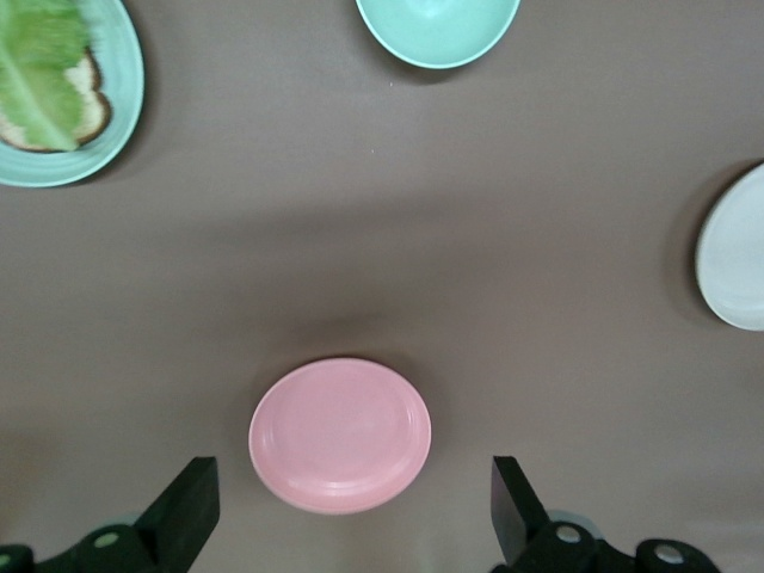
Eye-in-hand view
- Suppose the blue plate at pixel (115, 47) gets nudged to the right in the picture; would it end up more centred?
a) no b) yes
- b
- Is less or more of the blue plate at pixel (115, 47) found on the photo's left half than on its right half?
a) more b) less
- a
